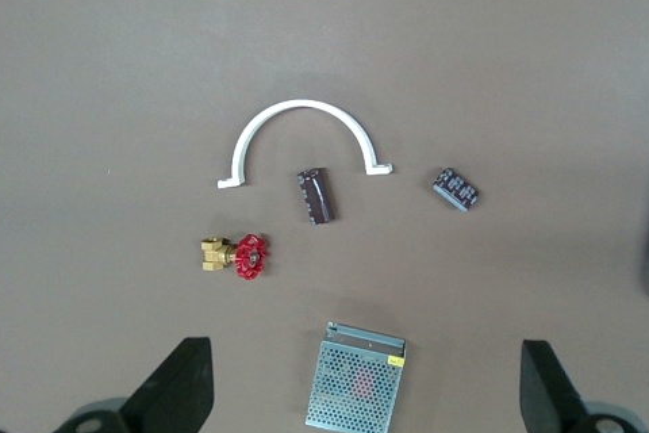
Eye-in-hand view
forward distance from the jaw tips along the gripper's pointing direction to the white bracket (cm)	43.0
